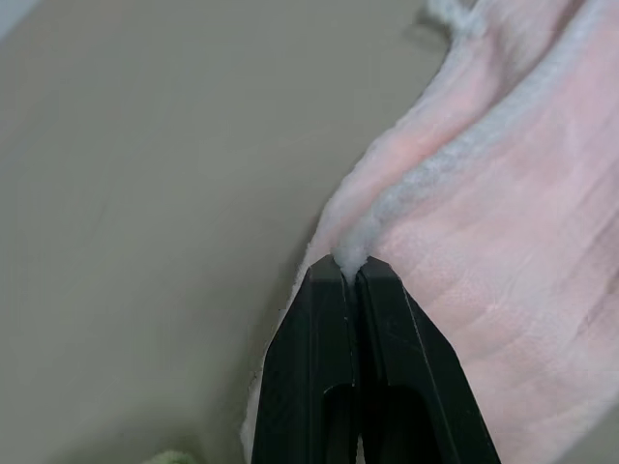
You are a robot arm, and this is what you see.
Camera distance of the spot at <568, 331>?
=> Its depth is about 0.104 m.
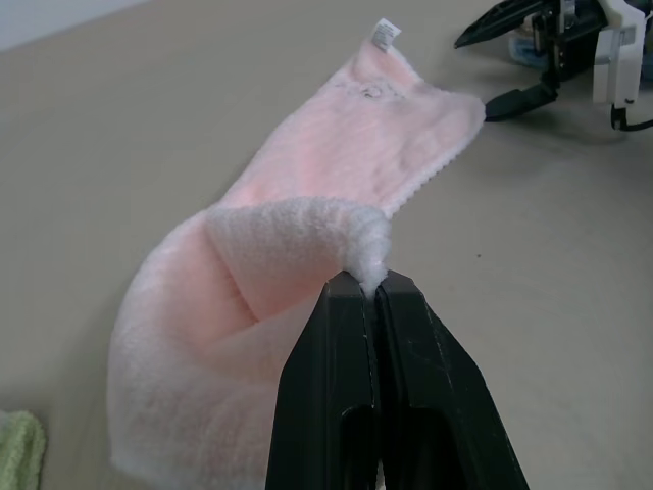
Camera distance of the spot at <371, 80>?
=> Its depth is about 0.387 m.
